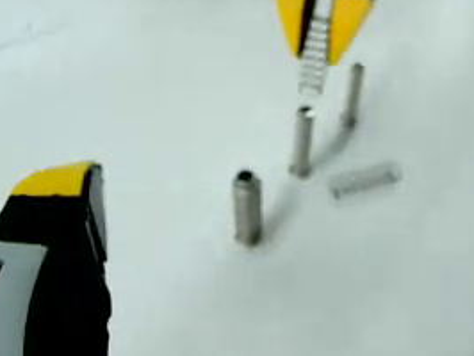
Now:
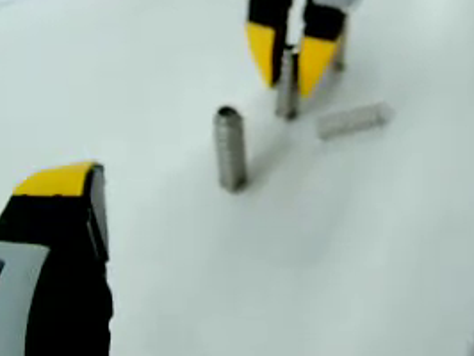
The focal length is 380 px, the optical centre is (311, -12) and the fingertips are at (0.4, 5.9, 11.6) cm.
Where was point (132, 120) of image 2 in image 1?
[148, 171]
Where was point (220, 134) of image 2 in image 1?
[237, 195]
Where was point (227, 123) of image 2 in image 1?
[244, 186]
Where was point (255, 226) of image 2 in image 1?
[267, 278]
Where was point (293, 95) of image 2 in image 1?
[306, 151]
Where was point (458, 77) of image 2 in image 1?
[467, 128]
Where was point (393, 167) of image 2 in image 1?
[402, 223]
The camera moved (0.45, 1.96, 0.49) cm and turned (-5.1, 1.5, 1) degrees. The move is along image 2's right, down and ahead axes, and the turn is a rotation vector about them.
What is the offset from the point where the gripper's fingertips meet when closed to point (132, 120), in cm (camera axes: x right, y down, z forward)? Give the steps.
Match in image 1: (148, 171)
Lens distortion: too large to triangulate
Depth ≈ 23.7 cm
Right of the camera ≈ -12.7 cm
Down from the camera ≈ 9.4 cm
Offset = (right, down, depth) - fingertips = (-12.7, 9.4, 23.7) - (0.4, 5.9, 11.6) = (-13.1, 3.5, 12.1) cm
Would the fingertips close on that exact spot? no
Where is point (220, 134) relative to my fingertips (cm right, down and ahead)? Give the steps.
Match in image 1: (237, 195)
Lens distortion: too large to triangulate
Depth ≈ 17.9 cm
Right of the camera ≈ -4.6 cm
Down from the camera ≈ 7.4 cm
Offset = (right, down, depth) - fingertips = (-4.6, 7.4, 17.9) - (0.4, 5.9, 11.6) = (-5.0, 1.5, 6.3) cm
Would the fingertips close on that exact spot? no
